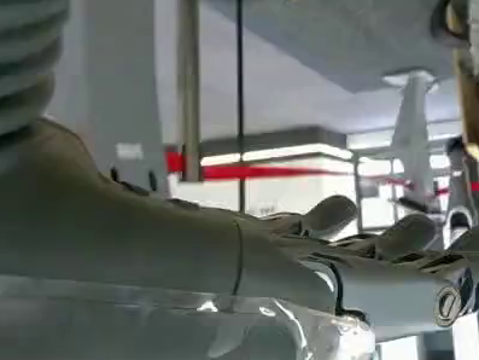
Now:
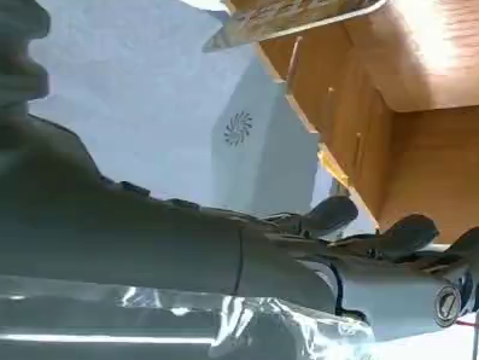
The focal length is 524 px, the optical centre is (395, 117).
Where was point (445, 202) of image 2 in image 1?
out of view
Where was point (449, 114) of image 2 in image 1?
out of view
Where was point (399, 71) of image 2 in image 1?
out of view
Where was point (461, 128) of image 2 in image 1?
out of view
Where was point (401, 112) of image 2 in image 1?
out of view
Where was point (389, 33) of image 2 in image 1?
out of view
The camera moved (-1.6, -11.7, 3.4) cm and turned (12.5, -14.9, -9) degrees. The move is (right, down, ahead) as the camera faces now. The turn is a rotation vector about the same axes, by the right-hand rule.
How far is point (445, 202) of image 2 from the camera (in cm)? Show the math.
Match in image 1: out of view, so can't triangulate
Depth ≈ 21.9 cm
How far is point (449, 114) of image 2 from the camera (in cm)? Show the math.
Match in image 1: out of view, so can't triangulate
Depth ≈ 23.6 cm
